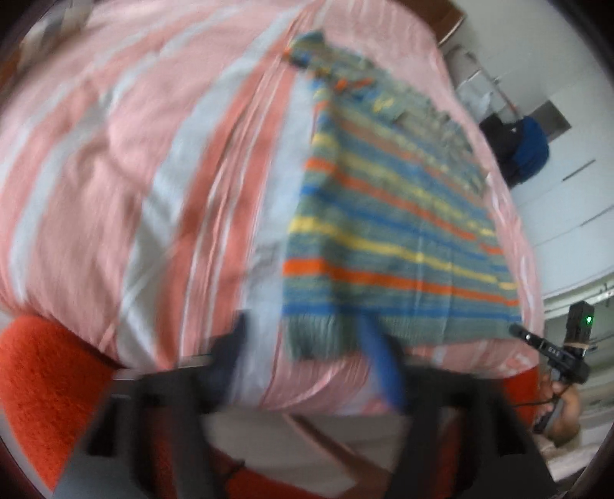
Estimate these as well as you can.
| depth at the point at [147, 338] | 10 cm |
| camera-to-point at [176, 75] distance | 15 cm |
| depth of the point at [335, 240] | 16 cm |
